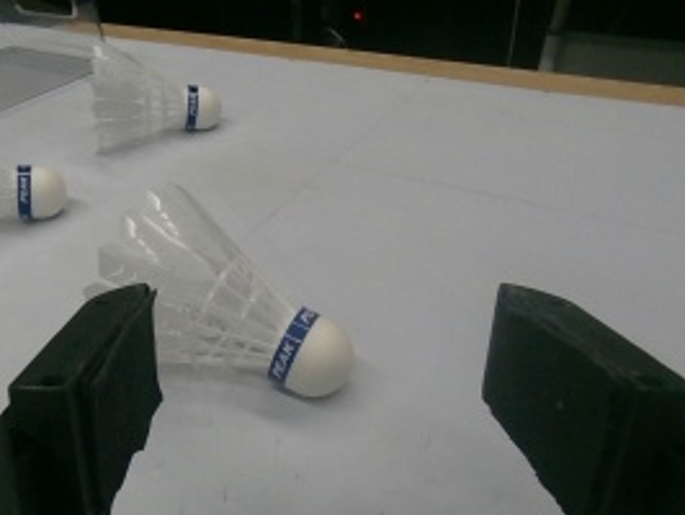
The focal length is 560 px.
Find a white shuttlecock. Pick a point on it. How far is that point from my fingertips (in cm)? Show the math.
Where the fingertips would meet: pixel (321, 341), depth ≈ 11.2 cm
White shuttlecock: pixel (227, 323), depth ≈ 16.9 cm
Forward = object depth − fingertip depth = 16.9 − 11.2 = 5.7 cm
Right of the fingertips ≈ -2.4 cm
Down from the fingertips ≈ -0.2 cm
Distance = √(forward² + right² + down²) = √(5.7² + (-2.4)² + (-0.2)²) = 6.2 cm
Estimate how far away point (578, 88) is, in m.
0.390
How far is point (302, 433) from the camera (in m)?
0.171
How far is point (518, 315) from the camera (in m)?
0.088
